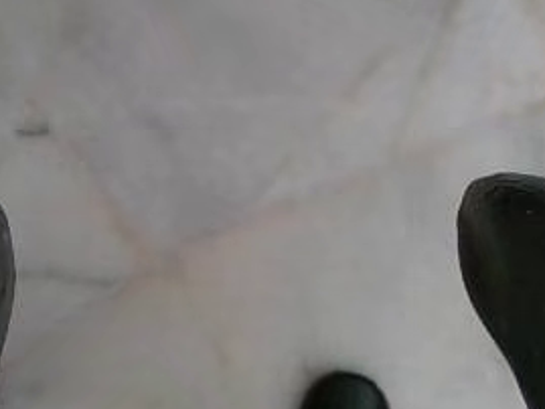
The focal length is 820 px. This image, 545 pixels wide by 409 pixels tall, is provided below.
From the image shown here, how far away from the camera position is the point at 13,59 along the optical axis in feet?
2.298

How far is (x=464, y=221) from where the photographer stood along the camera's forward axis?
113 mm

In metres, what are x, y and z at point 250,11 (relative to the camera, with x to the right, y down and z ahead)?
(-0.020, -0.166, 0.698)

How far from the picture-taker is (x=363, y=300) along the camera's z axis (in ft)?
2.192

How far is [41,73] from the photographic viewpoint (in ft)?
2.289

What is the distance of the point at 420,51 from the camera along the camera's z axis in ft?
2.264

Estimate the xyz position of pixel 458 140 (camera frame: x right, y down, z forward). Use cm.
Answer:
(14.7, -5.2, 68.1)

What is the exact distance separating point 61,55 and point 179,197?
0.543 ft

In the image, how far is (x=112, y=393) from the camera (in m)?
0.665

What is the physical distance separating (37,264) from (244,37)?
26.1cm

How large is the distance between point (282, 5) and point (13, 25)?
0.791 feet

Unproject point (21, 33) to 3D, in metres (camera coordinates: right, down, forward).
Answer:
(-0.225, -0.153, 0.703)

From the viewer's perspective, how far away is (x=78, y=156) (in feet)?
2.257

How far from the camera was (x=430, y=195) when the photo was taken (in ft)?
2.219

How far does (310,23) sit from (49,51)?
229 millimetres

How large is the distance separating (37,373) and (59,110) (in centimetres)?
22.4

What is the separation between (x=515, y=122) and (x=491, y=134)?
0.070 ft

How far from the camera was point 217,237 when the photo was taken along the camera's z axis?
677 mm
